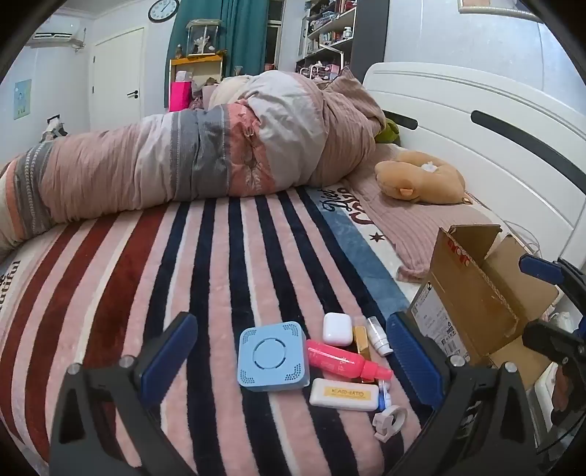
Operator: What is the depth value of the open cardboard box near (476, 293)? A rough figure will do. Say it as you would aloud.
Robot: one hundred seventy-one millimetres
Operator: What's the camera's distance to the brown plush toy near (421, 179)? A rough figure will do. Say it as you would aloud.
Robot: four hundred seventy-six millimetres
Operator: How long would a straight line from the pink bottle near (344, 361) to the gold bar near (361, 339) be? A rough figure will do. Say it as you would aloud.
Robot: fifty-eight millimetres
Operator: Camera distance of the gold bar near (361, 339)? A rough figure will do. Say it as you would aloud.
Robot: two hundred eighty-five millimetres
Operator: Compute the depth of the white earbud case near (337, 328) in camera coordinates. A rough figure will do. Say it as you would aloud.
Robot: two hundred ninety-six millimetres
